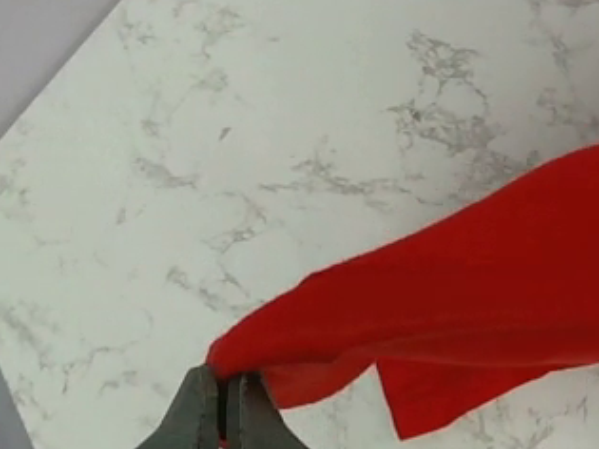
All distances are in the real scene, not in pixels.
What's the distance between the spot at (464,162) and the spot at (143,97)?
27.0 centimeters
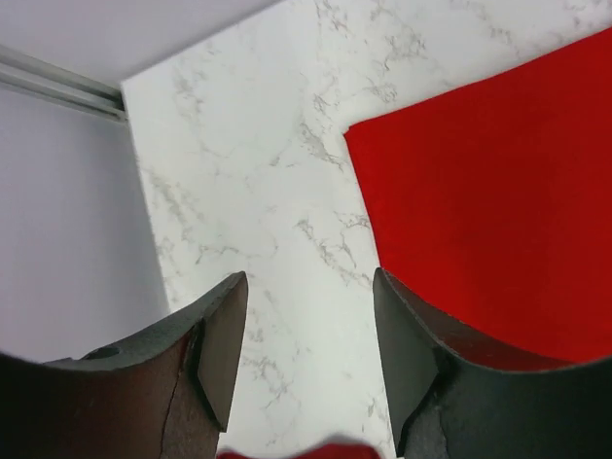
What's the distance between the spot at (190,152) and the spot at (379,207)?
22.8 centimeters
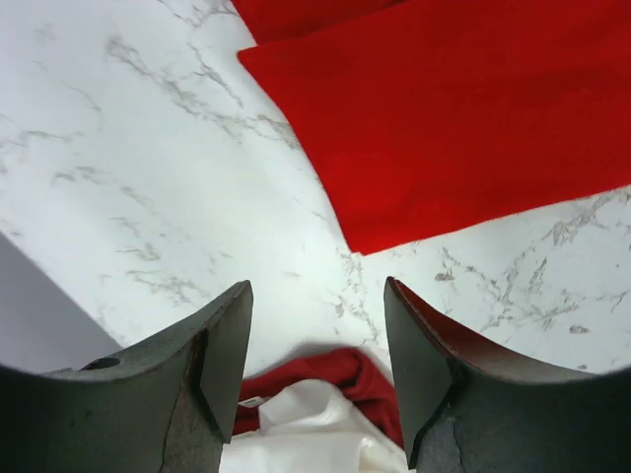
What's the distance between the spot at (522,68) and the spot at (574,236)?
9.1 centimeters
